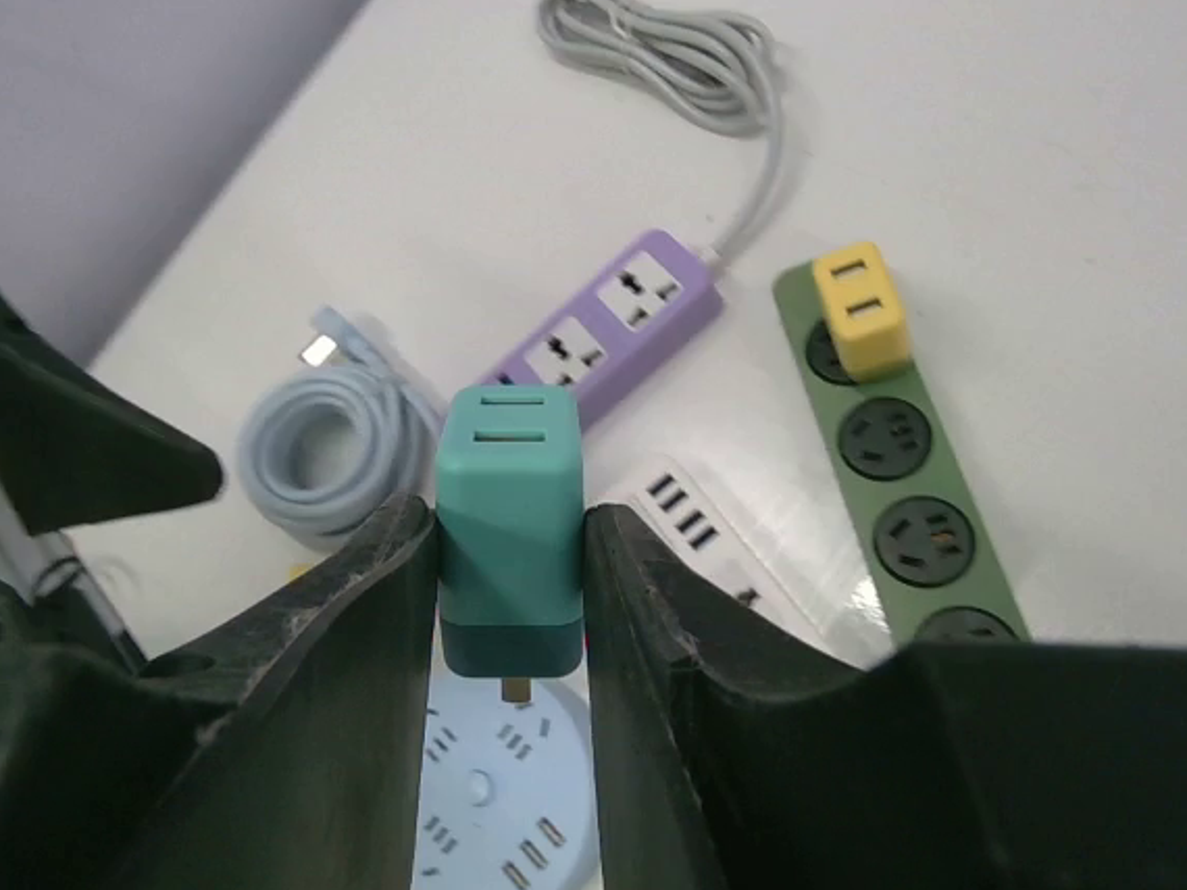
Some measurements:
### If a tool must reach the teal USB plug at pixel column 511, row 447 from the side facing the yellow plug at pixel column 861, row 301, is that left or right, from the camera's view?
right

### If this photo were rotated 180 degrees, which would then sit nearer the top edge, the teal USB plug at pixel column 511, row 447 or the yellow plug at pixel column 861, row 301?
the teal USB plug

### An instruction says 'move ___ from the dark green power strip at pixel column 940, row 582 to reach the purple power strip at pixel column 652, row 299' in the camera's view. Which word would make it wrong, left or right?
right

### If a tracker's offset is estimated x minus true x (rightward positive), and it put the estimate on the purple power strip at pixel column 652, row 299 when the truth was the dark green power strip at pixel column 940, row 582, is the offset positive or negative?
negative

### If I'm facing the camera, should I look to my right or left of the yellow plug at pixel column 861, row 301 to find the teal USB plug at pixel column 511, row 447?
right

